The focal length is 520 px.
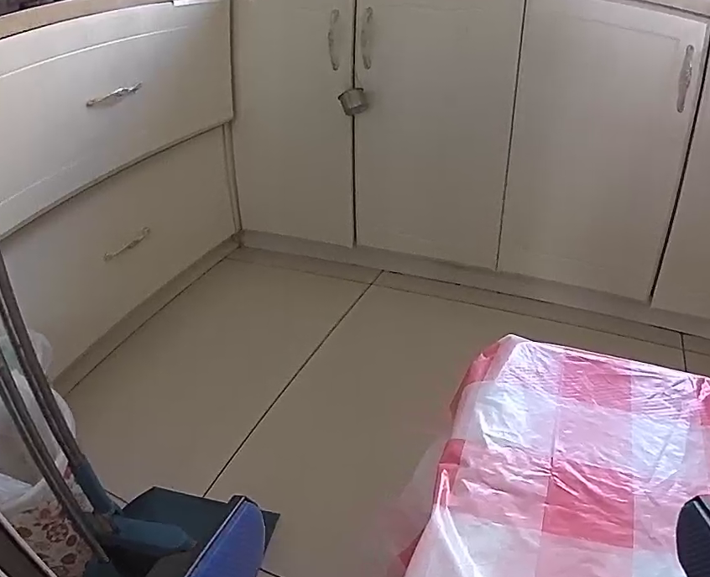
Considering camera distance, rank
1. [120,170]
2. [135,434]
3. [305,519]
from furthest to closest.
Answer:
[120,170], [135,434], [305,519]

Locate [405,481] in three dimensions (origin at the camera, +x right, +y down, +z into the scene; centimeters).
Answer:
(7.7, 31.7, 81.0)

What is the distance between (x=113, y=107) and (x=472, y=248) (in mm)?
884

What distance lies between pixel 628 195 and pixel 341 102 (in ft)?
2.20

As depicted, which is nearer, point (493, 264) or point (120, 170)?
point (120, 170)

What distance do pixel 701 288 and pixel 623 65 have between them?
1.778 ft

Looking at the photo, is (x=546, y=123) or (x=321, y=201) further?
(x=321, y=201)

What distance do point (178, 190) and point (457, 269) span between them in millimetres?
729

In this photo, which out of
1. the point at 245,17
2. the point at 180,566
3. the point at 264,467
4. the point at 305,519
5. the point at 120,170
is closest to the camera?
the point at 180,566

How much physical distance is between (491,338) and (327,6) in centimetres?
85.6

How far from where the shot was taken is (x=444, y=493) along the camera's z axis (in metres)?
0.28

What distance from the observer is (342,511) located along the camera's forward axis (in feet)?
2.52

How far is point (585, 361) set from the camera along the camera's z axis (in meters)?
0.37

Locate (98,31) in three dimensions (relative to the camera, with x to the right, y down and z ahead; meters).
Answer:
(-0.523, -0.504, 0.832)

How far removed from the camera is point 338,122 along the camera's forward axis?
47.38 inches

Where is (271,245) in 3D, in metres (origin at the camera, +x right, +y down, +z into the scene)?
(-0.245, -0.126, 1.495)

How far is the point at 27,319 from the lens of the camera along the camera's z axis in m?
0.88

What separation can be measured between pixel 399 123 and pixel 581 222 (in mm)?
467

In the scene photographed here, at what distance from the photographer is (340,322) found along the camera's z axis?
1.21 meters

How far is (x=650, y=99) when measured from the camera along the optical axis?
34.17 inches

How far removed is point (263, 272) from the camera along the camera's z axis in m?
1.43

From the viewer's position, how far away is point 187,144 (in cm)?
120.6

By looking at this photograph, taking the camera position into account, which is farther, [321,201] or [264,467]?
[321,201]
